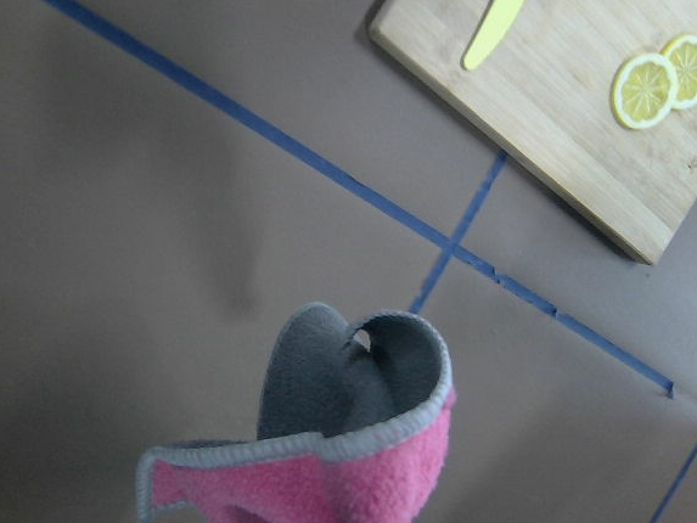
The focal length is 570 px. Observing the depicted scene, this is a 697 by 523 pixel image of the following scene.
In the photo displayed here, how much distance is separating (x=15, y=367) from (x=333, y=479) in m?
0.304

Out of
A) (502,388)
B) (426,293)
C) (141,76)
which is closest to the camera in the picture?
(141,76)

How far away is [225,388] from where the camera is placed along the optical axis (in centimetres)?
40.3

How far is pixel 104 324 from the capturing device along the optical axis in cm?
36.3

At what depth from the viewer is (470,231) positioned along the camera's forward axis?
447mm

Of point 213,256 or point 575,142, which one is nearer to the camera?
point 213,256

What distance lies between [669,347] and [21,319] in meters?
0.558

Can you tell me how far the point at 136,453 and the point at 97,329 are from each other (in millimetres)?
95

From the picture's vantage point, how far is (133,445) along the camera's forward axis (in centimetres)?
38.8

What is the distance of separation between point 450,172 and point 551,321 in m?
0.170

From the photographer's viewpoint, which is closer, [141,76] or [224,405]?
[141,76]

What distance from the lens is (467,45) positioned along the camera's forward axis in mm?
397

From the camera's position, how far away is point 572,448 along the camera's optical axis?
540 millimetres

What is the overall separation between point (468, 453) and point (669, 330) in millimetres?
234

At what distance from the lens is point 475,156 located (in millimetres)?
434

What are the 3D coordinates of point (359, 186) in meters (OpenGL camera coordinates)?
(0.008, 0.054, -0.406)

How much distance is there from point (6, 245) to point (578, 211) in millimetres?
422

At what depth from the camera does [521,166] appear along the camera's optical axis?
45.2cm

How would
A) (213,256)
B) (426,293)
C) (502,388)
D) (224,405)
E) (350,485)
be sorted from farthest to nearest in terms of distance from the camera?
1. (502,388)
2. (426,293)
3. (224,405)
4. (213,256)
5. (350,485)

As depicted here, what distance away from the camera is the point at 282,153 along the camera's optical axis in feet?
1.251

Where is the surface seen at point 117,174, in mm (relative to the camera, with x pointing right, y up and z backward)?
(-143, 54, -347)

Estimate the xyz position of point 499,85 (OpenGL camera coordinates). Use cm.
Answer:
(10.9, 12.7, -41.3)

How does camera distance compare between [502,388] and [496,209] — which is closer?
[496,209]
